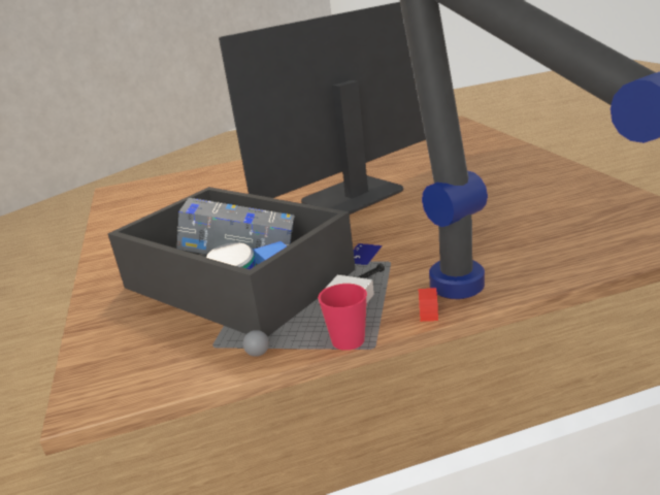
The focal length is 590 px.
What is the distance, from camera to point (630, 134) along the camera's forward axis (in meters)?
0.68

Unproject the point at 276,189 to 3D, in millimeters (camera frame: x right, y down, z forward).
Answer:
(-118, -130, 1318)

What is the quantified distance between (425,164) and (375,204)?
29.5 cm

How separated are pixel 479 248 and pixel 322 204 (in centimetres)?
42.5

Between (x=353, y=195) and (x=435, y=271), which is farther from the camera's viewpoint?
(x=353, y=195)

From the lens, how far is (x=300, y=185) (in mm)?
1357

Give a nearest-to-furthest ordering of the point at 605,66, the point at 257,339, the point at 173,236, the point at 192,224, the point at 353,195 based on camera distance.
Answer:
the point at 605,66
the point at 257,339
the point at 192,224
the point at 173,236
the point at 353,195

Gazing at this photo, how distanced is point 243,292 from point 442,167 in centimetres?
36.7

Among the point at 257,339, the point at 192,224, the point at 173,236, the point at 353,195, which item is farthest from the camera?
the point at 353,195

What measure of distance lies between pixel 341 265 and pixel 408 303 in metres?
0.16

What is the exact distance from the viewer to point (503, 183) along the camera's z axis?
1436 mm

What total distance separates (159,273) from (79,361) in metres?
0.20

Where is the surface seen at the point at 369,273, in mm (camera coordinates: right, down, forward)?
(73, 48, 1086)

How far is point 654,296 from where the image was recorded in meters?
2.23

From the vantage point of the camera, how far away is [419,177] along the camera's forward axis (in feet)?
5.04

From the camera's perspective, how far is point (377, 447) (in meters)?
1.72

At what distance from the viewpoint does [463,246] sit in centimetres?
96.7

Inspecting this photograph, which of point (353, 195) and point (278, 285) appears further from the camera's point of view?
point (353, 195)

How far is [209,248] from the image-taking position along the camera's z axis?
3.585ft

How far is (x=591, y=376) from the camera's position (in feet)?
6.16

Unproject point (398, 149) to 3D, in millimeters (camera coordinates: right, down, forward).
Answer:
(177, -254, 1526)

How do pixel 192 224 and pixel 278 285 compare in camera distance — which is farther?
pixel 192 224

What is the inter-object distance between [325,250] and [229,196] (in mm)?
312
